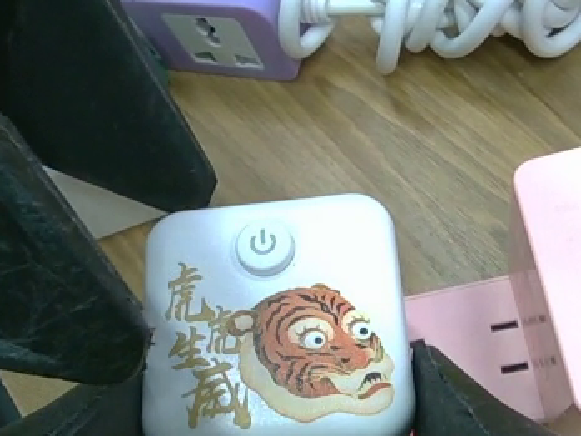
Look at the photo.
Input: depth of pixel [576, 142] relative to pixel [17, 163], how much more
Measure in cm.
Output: 14.8 cm
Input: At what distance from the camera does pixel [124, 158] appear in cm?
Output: 16.8 cm
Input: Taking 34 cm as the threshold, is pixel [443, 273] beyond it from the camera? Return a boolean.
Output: false
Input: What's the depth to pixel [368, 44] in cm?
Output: 27.9 cm
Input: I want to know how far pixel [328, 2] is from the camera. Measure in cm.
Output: 25.7 cm
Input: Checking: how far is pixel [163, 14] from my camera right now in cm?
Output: 26.0 cm
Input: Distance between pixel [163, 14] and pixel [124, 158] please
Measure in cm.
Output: 11.1 cm
